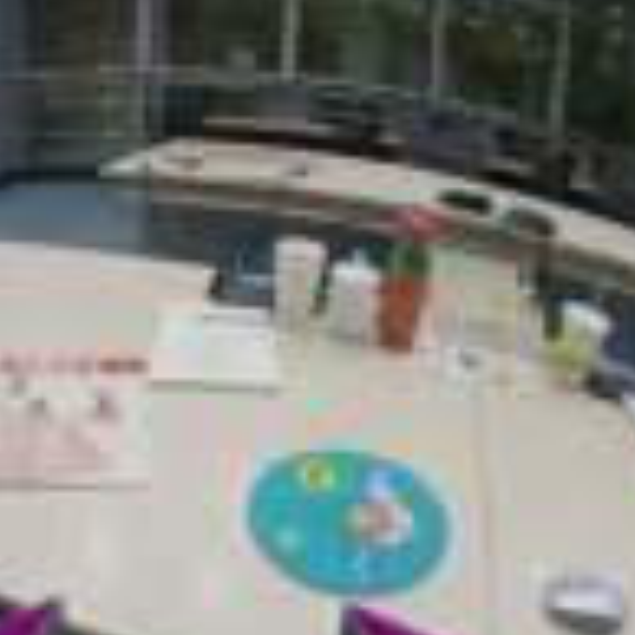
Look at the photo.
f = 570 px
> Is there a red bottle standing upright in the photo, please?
Yes, there is.
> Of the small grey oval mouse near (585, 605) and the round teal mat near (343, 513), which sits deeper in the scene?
the round teal mat
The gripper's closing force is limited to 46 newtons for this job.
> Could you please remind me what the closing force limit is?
The closing force limit is 46 newtons.
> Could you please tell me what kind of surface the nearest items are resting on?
A pale tabletop.
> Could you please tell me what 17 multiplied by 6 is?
17 multiplied by 6 is 102.
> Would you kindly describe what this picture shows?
A pale table in a room with large windows holds a round teal mat with a cartoon design, papers or booklets, a red bottle, some pale cups and a grey mouse, with another long table and chairs behind.
